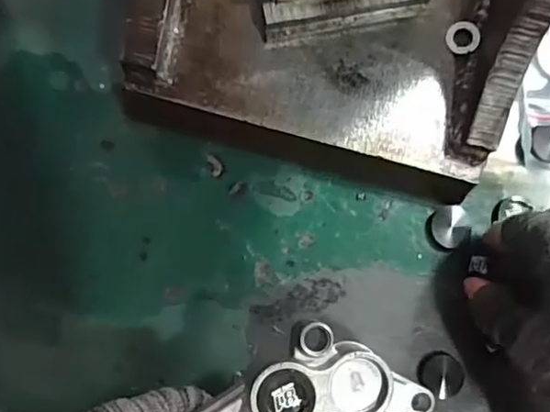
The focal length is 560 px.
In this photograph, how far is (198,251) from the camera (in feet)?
0.999

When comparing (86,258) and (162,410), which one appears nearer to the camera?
(162,410)

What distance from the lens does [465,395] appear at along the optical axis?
0.307 meters

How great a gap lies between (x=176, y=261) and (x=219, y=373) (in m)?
0.064

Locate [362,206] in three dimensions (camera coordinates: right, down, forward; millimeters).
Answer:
(50, 1, 319)

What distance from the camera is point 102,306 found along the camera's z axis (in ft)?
0.944

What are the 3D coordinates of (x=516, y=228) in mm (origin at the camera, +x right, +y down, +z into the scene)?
(125, 12, 288)

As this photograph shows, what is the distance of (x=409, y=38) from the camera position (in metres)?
0.311

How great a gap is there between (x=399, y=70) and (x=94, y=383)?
23.0 centimetres

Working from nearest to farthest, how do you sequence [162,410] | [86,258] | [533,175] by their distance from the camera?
[162,410] → [86,258] → [533,175]

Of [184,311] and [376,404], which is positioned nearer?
[376,404]

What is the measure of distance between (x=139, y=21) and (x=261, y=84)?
0.216 feet

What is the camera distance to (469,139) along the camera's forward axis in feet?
0.976

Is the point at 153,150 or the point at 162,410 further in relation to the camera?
the point at 153,150

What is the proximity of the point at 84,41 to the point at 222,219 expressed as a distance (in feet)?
0.397

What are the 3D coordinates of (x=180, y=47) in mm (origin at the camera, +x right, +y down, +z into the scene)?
(-48, -79, 294)

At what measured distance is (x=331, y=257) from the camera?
0.312 meters

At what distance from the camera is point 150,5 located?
0.271m

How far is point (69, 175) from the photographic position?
29.8cm

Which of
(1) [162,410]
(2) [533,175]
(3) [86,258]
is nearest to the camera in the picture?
(1) [162,410]

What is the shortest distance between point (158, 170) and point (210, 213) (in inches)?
1.43

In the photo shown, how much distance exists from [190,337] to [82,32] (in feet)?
0.572

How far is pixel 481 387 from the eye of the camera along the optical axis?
12.12 inches
